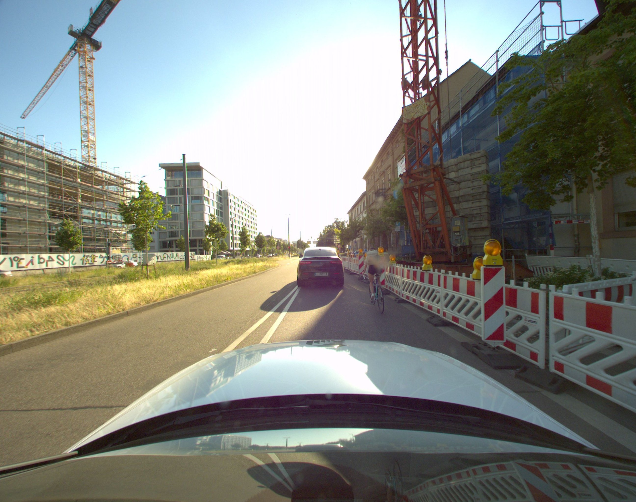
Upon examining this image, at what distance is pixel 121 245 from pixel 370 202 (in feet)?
189

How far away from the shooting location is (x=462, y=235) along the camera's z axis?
8251 millimetres

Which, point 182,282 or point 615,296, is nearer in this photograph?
point 615,296

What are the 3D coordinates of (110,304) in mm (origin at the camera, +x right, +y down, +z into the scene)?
(-5482, 1396, 6147)

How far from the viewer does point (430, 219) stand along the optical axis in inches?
368

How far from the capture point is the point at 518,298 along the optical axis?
10.3 ft

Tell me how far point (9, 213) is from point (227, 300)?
52.4 meters

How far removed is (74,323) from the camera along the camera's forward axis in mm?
4944

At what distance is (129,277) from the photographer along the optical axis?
1382 centimetres

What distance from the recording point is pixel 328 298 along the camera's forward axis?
763cm

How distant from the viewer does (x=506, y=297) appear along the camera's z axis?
11.0ft

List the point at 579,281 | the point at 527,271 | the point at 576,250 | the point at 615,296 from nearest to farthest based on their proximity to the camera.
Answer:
the point at 615,296
the point at 579,281
the point at 527,271
the point at 576,250

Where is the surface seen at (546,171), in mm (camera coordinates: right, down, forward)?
(5324, -1833, 5654)

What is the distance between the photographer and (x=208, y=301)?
24.7 ft

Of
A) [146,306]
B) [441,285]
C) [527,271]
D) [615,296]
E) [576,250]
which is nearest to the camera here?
[615,296]

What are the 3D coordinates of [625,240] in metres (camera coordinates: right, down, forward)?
(9.72, -0.28, 7.62)

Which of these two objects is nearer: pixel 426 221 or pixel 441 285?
pixel 441 285

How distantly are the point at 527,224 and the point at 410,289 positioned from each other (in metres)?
9.08

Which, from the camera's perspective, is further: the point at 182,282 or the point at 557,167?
the point at 182,282

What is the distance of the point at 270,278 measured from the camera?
548 inches

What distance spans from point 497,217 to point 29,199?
61.8m

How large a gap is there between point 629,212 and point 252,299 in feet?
46.0

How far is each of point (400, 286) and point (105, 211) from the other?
6584 centimetres
